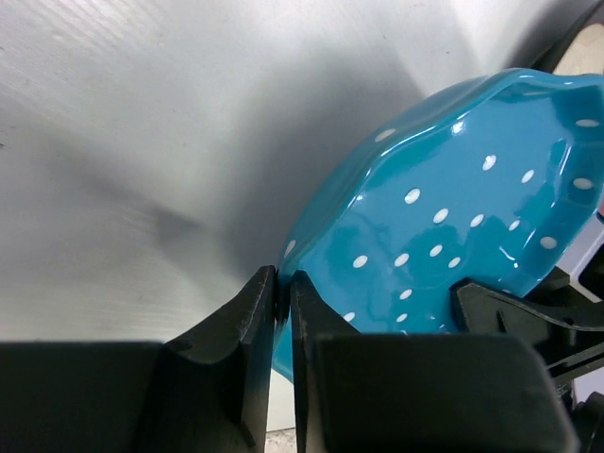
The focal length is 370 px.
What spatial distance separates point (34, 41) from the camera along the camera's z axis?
0.100 metres

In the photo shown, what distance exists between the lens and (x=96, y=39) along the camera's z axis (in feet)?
0.354

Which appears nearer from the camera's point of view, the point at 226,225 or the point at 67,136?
the point at 67,136

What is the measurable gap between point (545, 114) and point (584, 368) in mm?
170

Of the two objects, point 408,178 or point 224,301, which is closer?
point 408,178

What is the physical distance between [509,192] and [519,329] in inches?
3.61

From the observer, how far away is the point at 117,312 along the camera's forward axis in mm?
159

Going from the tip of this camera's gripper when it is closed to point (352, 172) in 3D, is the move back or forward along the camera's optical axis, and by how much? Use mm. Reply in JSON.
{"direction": "back", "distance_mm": 19}

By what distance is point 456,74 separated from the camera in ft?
0.762

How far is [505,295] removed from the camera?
218mm

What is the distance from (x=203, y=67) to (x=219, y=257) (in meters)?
0.087

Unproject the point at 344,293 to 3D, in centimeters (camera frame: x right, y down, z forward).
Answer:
(2.3, 3.0, 18.0)

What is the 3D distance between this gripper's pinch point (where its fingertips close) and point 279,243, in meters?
0.056

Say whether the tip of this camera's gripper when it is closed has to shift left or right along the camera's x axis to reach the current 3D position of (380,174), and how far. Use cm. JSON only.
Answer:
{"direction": "right", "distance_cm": 3.9}

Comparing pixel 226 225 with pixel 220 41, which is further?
pixel 226 225

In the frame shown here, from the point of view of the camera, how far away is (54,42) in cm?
10.2

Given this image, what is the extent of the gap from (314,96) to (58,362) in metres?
0.159

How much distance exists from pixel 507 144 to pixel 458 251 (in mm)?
64

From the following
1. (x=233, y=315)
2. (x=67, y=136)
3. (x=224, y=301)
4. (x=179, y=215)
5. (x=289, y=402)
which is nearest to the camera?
(x=233, y=315)

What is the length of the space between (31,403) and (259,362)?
0.076 metres

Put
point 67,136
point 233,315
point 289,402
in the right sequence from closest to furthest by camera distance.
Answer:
point 233,315
point 67,136
point 289,402

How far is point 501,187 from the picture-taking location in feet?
0.628

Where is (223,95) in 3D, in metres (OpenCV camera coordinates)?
(-0.029, -0.053, 0.141)

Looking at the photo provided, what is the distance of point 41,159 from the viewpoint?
0.374 ft

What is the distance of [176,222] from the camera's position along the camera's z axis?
0.512 ft

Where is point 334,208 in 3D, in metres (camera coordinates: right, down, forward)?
(0.013, -0.009, 0.129)

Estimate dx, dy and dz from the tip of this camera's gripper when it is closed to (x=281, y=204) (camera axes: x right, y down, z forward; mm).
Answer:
(-3, -32, 41)
